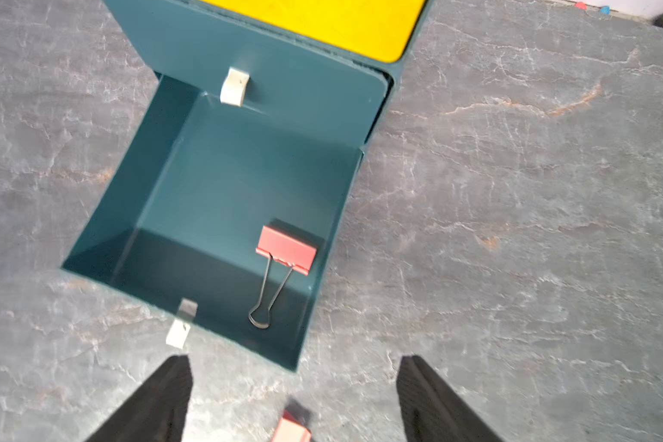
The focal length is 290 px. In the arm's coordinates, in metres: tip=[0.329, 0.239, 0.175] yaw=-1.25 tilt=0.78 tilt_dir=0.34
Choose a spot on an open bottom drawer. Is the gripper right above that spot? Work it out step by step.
Open bottom drawer: pixel (234, 173)
Where the gripper would land: (295, 336)
Error right in the image ≈ -0.062 m
Error up in the image ≈ 0.142 m
Image right, in the arm's axes = (cos(yaw), sin(yaw)) = (cos(-1.25), sin(-1.25)) = (0.315, -0.949)
Image up, in the arm's axes = (-sin(yaw), cos(yaw)) = (0.949, 0.315)
Move = error right × image right + error up × image up = -0.062 × (0.315, -0.949) + 0.142 × (0.949, 0.315) = (0.115, 0.104) m
Goal = tip + move = (0.329, 0.239) + (0.115, 0.104) = (0.444, 0.343) m
Distance to move = √(0.115² + 0.104²) = 0.155 m
Lined up (within 0.02 m)? 0.155 ≥ 0.02, so no
